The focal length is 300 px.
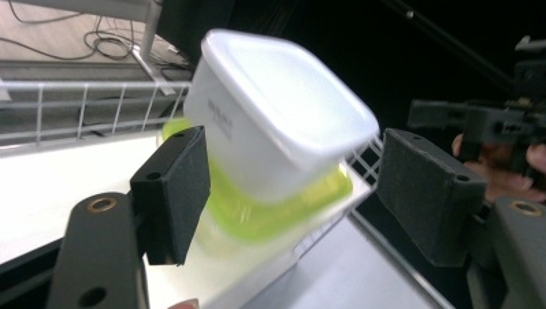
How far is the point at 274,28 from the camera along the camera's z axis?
1.490 metres

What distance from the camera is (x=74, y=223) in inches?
2.61

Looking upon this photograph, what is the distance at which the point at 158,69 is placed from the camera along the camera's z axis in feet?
6.694

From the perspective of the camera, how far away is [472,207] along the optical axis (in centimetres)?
7.8

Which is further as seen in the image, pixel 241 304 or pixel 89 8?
pixel 89 8

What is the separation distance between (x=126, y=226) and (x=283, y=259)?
44.1 cm

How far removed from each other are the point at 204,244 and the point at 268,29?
4.851 ft

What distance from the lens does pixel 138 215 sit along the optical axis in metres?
0.076

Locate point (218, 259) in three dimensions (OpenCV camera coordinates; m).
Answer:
(-0.039, 0.074, 0.209)

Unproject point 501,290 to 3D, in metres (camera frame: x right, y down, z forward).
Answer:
(0.053, 0.032, 0.068)

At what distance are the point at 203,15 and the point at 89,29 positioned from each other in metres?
0.836

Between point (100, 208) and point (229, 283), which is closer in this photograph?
point (100, 208)

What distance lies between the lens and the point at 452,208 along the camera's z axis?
3.09 inches

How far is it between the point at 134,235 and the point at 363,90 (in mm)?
1315

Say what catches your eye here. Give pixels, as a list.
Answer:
- tub [279, 108]
- low wire fence [88, 108]

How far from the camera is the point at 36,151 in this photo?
21.2cm

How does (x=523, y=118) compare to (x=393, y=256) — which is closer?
(x=523, y=118)

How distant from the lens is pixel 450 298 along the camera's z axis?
2.098ft
